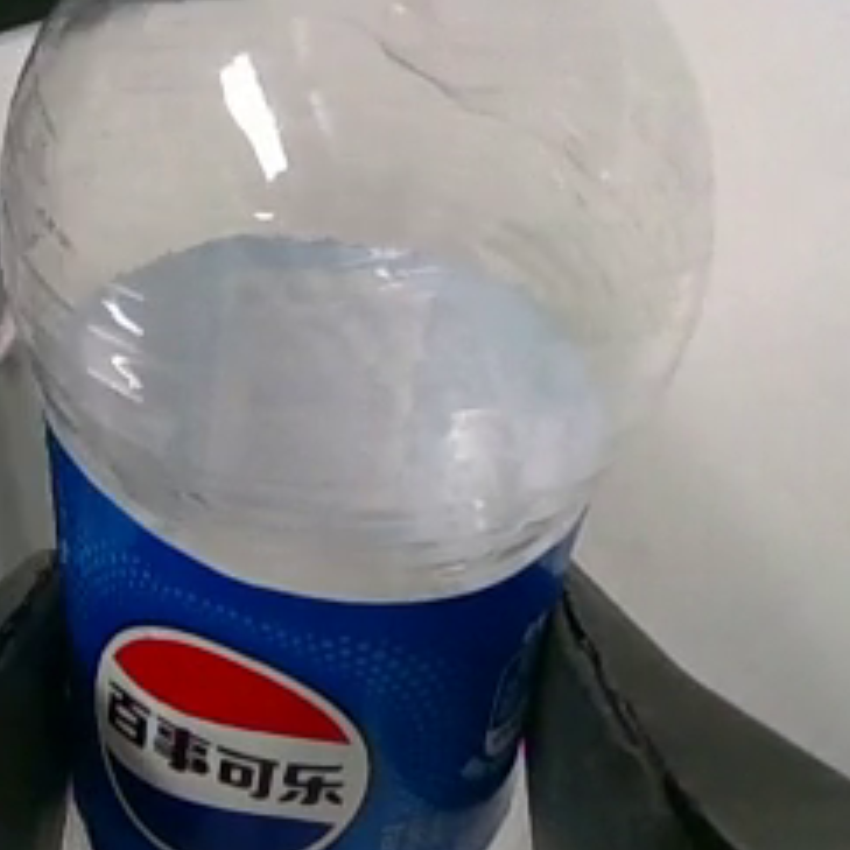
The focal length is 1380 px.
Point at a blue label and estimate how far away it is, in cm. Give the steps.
Position in the image: (292, 760)
Edge pixels: (76, 670), (512, 757)
Apparent size = sqrt((512 - 76)^2 + (757 - 670)^2) = 445 px
Physical size ≈ 4.2 cm
Distance = focal length * physical size / apparent size = 1380 * 4.2 / 445 = 13.0 cm
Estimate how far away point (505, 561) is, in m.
0.112
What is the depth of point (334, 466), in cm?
10.2
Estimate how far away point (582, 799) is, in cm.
10.0
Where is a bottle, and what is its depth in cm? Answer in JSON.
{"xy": [355, 155], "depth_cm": 9.7}
